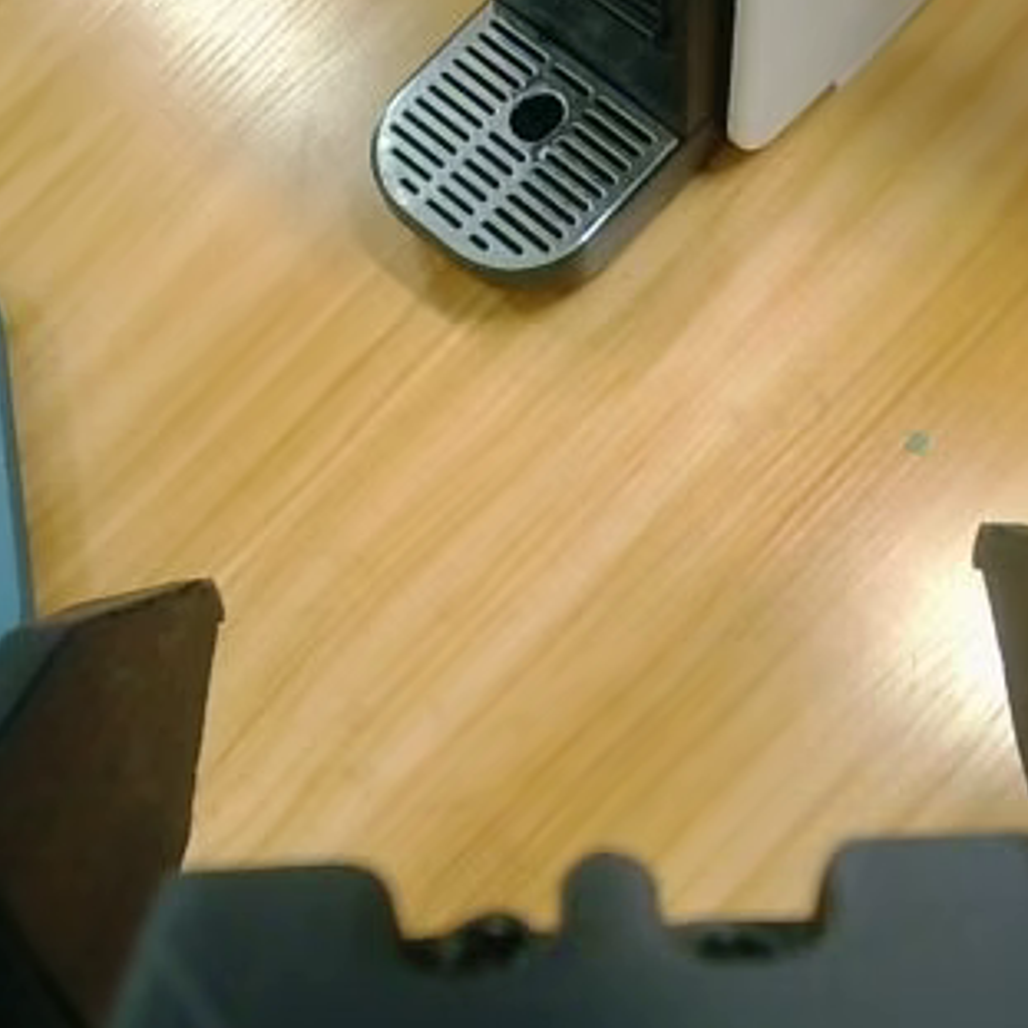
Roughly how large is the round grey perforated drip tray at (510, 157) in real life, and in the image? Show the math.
Physical size ≈ 7.6 cm
Edges: (449, 248), (578, 60)
Apparent size = √((578 − 449)² + (248 − 60)²) = 228 px
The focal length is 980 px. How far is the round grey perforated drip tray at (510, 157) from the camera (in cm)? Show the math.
Depth = focal length × physical size / apparent size = 980 × 7.6 / 228 = 32.7 cm
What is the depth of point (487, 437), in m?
0.321
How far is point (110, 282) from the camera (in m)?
0.342
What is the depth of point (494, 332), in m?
0.328
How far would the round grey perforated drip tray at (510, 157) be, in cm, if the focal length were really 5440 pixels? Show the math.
Depth = focal length × physical size / apparent size = 5440 × 7.6 / 228 = 181.3 cm
